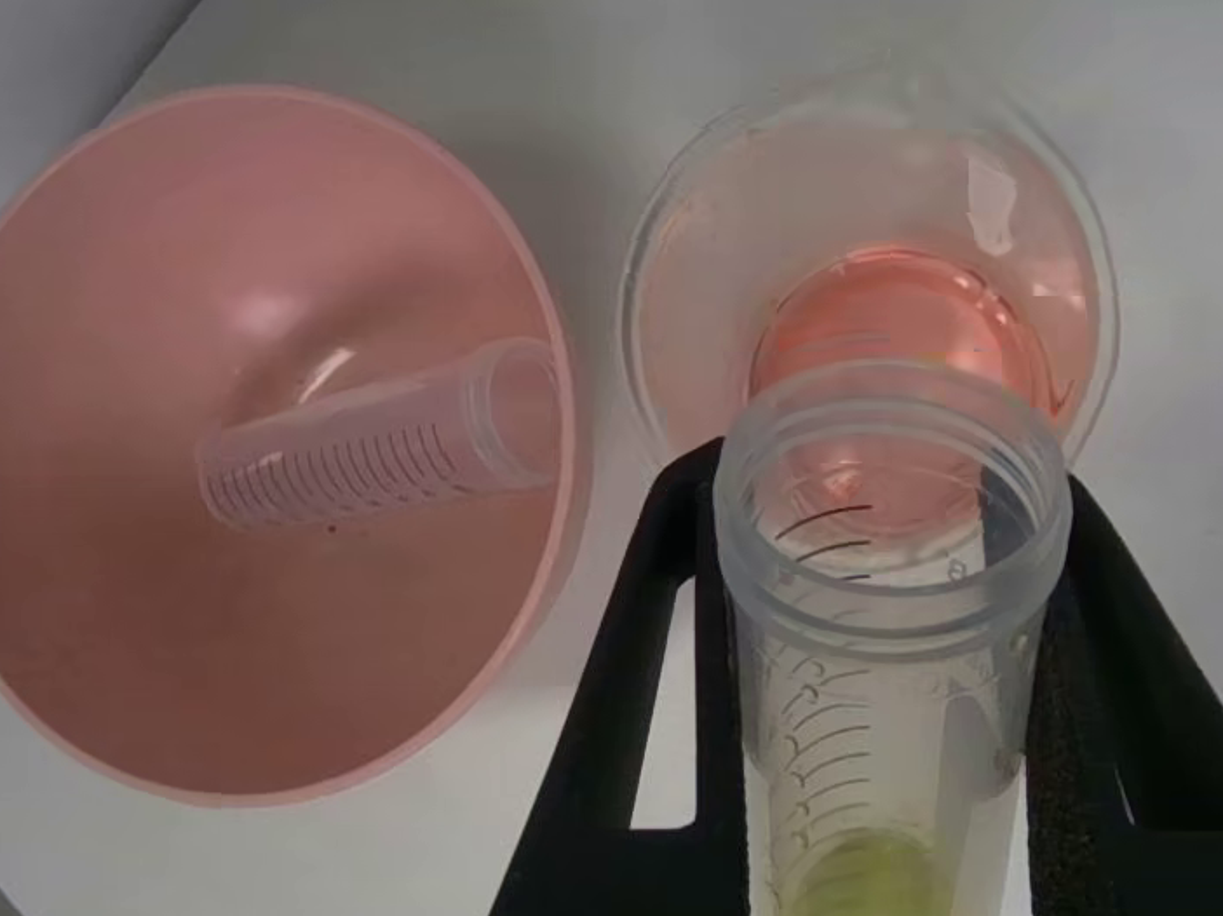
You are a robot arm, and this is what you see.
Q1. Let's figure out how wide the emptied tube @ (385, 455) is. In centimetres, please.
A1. About 3.0 centimetres, judging by the image.

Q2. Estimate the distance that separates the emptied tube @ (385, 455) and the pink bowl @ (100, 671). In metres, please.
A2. Estimated: 0.084 metres.

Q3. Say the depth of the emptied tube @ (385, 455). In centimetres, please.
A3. That's 24.9 centimetres.

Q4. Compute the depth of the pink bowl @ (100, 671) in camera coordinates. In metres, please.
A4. Looks like 0.255 metres.

